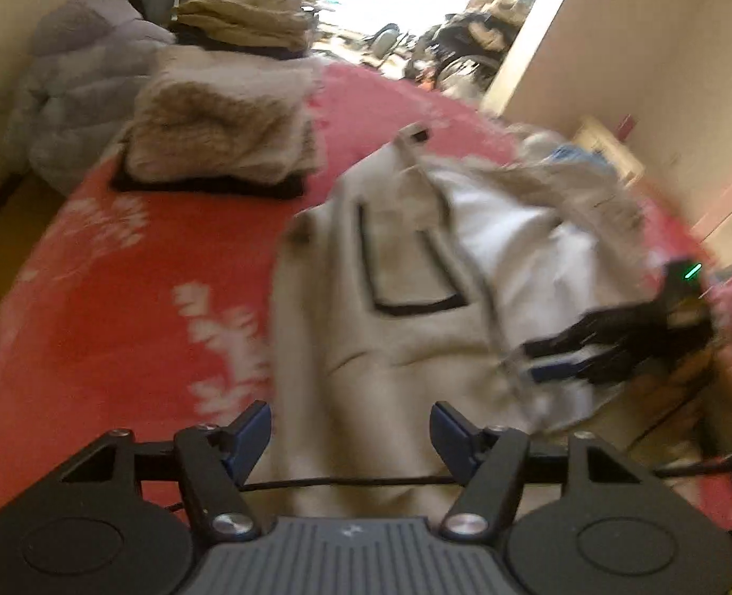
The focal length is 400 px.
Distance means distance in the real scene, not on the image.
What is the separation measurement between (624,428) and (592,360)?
0.413 ft

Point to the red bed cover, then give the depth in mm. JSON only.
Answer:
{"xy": [134, 270], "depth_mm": 299}

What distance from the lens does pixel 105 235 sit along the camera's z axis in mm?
310

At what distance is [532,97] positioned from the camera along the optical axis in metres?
1.77

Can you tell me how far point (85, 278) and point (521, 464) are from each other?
0.34m

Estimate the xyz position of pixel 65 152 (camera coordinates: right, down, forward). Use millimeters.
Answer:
(-658, -333, 642)

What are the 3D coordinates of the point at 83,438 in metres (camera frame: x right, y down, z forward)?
(-0.187, 0.092, 0.200)

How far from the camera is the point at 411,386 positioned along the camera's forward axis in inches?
12.11

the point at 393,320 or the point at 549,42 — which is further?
the point at 549,42

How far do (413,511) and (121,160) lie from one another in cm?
45.7

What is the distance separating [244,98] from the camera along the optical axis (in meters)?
0.33

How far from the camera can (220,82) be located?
330mm

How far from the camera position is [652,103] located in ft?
5.16

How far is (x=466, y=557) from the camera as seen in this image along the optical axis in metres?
0.05

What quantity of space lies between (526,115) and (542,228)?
166.7cm

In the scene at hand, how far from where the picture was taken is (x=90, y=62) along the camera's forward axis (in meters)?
0.60

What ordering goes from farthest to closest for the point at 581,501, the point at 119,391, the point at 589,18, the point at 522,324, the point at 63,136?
1. the point at 589,18
2. the point at 63,136
3. the point at 522,324
4. the point at 119,391
5. the point at 581,501
